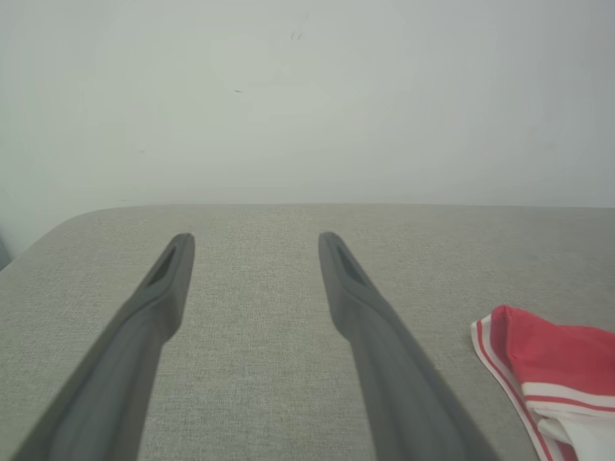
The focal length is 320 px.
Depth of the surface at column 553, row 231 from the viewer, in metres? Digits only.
0.464
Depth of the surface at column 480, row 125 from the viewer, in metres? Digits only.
0.653
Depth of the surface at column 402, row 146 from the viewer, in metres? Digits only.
0.659
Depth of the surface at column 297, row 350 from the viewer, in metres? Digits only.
0.260
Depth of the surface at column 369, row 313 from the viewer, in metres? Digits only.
0.078
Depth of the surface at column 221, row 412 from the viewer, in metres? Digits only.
0.214
